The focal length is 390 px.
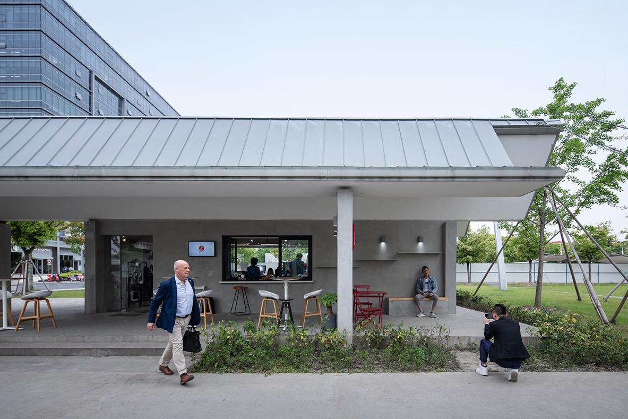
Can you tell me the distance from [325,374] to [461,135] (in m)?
5.33

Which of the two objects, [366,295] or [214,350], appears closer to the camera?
[214,350]

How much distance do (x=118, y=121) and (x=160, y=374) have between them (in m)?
5.45

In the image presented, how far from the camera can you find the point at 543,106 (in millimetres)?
14192

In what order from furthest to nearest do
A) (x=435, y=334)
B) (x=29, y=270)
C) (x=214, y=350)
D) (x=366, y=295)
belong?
(x=29, y=270) → (x=366, y=295) → (x=435, y=334) → (x=214, y=350)

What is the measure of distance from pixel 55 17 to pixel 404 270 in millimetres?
54985

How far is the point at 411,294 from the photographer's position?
1061 cm

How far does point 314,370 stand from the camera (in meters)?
5.91

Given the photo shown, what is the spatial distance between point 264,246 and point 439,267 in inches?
193

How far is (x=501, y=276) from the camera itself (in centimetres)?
2601

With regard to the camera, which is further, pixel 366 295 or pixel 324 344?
pixel 366 295

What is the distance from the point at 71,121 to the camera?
8.38m

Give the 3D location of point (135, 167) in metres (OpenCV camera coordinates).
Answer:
(-2.95, -0.70, 6.36)

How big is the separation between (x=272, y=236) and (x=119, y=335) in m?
4.50

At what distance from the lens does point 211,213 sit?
10.5m

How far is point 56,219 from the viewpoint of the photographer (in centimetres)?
1094

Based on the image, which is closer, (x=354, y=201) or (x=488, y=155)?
(x=488, y=155)

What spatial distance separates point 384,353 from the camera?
253 inches

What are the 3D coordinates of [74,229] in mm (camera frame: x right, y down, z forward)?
(-16119, 1318, 25828)

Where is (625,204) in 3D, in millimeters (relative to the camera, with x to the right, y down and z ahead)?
(10372, -177, 12886)

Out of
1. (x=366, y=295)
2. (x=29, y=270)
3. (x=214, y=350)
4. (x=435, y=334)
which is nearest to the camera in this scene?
(x=214, y=350)

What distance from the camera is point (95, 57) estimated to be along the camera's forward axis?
179ft

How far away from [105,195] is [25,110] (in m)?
47.4
